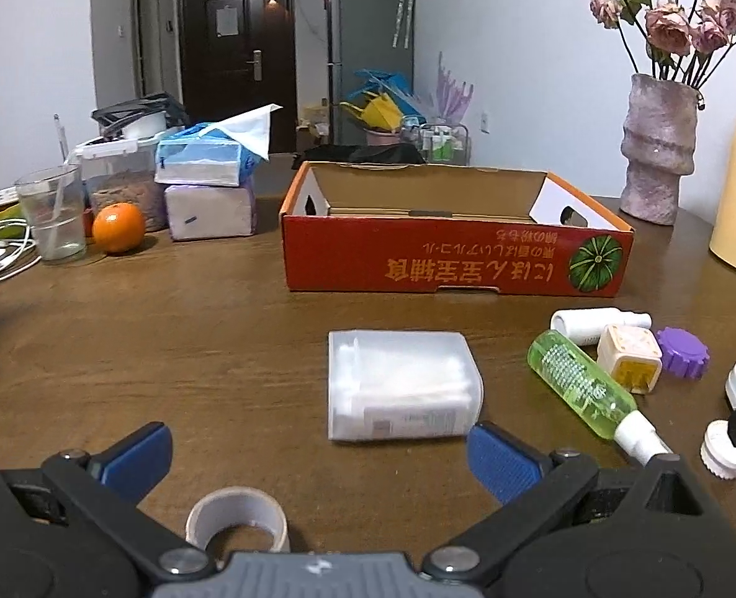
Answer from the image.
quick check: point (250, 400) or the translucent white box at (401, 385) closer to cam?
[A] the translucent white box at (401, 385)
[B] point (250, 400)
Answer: [A]
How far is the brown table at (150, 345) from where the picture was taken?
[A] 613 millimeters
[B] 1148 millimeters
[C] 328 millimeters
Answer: [C]
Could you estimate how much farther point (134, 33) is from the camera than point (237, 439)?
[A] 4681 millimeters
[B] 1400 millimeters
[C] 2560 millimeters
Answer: [C]
